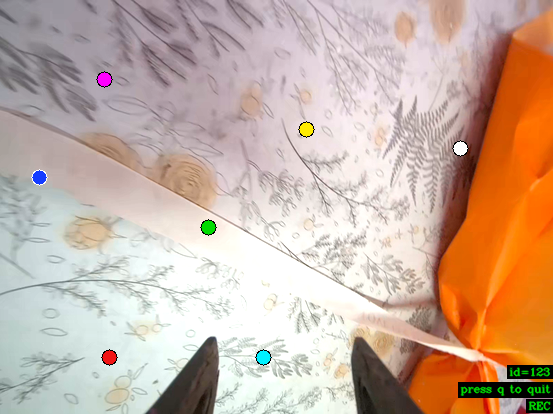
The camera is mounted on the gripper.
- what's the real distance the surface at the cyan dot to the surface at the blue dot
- 18.9 cm
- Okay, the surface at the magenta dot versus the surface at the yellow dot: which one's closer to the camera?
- The surface at the magenta dot
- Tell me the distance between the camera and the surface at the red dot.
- 15.0 cm
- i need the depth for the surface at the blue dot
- 12.3 cm
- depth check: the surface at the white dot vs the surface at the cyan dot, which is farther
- The surface at the white dot
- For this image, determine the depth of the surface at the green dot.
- 15.9 cm
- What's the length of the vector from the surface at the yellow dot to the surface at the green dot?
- 9.6 cm
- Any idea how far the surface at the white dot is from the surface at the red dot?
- 35.6 cm
